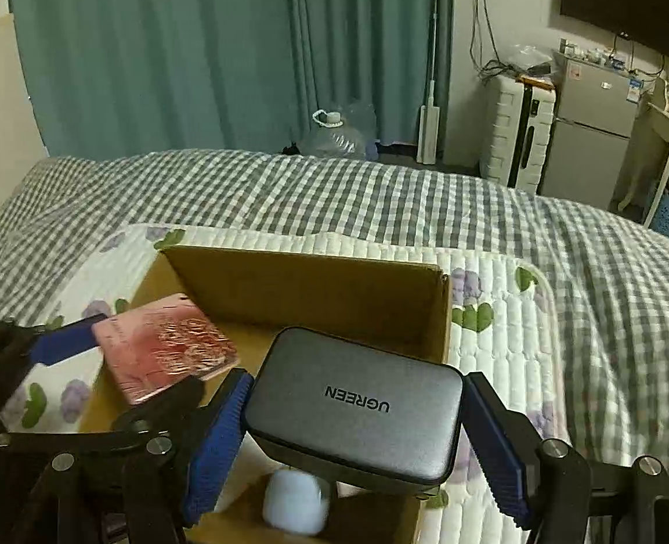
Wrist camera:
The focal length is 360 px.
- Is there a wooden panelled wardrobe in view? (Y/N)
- N
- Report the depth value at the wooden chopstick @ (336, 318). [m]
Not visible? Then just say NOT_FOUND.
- NOT_FOUND
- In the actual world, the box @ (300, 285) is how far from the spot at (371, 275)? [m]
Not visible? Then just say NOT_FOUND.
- The vector from the box @ (300, 285) to the spot at (371, 275) has a length of 0.055 m.
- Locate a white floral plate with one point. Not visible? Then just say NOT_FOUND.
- NOT_FOUND
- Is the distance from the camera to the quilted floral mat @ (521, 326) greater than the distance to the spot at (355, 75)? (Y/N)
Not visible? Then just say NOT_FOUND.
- N
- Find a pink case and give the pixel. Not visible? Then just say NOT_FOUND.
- (164, 346)
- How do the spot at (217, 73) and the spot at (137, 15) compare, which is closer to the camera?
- Between the spot at (217, 73) and the spot at (137, 15), the one more in the foreground is the spot at (137, 15).
